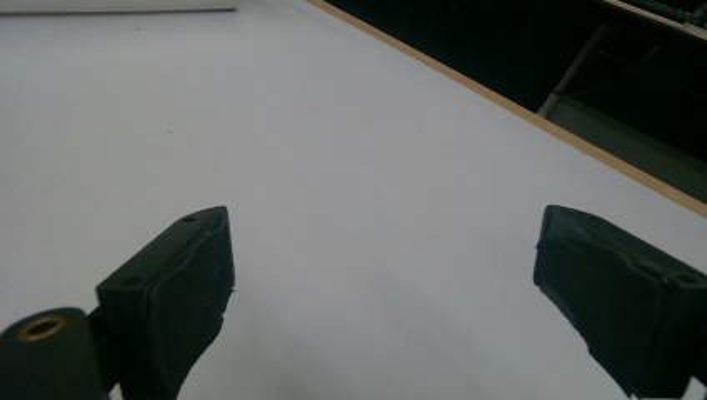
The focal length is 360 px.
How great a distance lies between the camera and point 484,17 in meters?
1.582

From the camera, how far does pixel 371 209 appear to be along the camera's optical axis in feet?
0.722

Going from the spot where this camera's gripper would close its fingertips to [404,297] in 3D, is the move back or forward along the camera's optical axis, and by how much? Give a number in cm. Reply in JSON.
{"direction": "forward", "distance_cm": 6.6}

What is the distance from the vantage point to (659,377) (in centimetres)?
6.3

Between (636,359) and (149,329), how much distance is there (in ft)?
0.280

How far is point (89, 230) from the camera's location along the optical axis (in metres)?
0.163

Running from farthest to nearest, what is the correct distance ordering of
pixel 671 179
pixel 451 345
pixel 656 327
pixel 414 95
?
pixel 671 179 → pixel 414 95 → pixel 451 345 → pixel 656 327

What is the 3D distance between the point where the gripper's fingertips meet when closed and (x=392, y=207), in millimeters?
115

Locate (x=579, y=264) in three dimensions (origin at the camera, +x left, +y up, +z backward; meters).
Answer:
(-0.050, -0.014, -0.080)

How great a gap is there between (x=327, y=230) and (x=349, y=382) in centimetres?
8.0

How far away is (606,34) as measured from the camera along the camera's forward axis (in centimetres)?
134.6

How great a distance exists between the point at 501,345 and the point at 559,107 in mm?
1649

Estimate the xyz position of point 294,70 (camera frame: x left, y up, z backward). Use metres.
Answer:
(0.054, 0.119, -0.333)

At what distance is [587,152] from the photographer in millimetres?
424

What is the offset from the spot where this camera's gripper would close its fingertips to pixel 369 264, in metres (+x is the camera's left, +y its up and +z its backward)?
(0.000, -0.027, -0.076)

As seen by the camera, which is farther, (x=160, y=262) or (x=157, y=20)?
(x=157, y=20)

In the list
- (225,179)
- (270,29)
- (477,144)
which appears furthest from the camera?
(270,29)

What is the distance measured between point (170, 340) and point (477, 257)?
0.601ft

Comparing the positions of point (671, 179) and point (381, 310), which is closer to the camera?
point (381, 310)

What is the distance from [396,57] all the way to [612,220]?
28.3cm

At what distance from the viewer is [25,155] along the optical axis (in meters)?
0.184

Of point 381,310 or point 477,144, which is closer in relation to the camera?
point 381,310

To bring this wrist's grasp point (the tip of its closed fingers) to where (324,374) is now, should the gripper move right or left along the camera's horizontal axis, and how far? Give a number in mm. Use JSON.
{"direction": "left", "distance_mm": 20}

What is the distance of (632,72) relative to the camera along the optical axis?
4.774 feet

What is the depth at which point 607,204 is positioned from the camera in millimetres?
300

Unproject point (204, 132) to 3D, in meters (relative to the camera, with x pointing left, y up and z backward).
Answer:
(0.096, 0.044, -0.235)

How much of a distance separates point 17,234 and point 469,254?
220 mm
